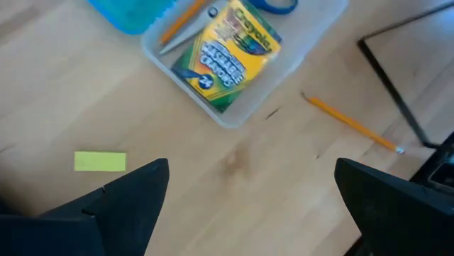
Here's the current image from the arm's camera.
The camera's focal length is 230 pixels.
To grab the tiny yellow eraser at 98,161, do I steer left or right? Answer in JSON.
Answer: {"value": "left"}
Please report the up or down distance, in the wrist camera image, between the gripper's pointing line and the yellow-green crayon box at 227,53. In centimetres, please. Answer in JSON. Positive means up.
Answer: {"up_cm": 4.9}
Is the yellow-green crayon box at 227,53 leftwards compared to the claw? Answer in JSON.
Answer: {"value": true}
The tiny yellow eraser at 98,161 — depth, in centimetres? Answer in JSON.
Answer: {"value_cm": 24.9}
